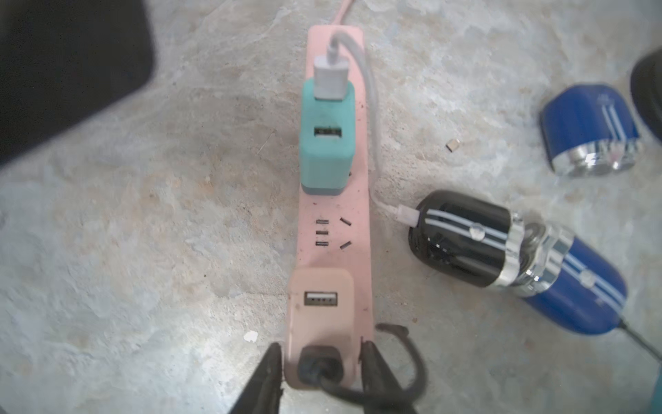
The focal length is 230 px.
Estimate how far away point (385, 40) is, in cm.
21.9
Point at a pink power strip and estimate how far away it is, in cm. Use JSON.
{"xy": [345, 209], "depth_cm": 13.6}
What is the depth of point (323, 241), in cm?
13.1
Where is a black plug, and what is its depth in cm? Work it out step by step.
Pixel: (320, 361)
Edges: (297, 366), (342, 366)
Span in pixels = 342 - 297 = 45 px
Actual span ≈ 1.6 cm
Depth = focal length · actual span / span in pixels = 230 · 1.6 / 45 = 8.2 cm
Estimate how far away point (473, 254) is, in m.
0.151
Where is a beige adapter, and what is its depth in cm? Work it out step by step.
Pixel: (316, 324)
Edges: (287, 327), (354, 329)
Span in pixels = √((354 - 287)² + (329 - 327)²) = 67 px
Actual span ≈ 2.5 cm
Depth = focal length · actual span / span in pixels = 230 · 2.5 / 67 = 8.6 cm
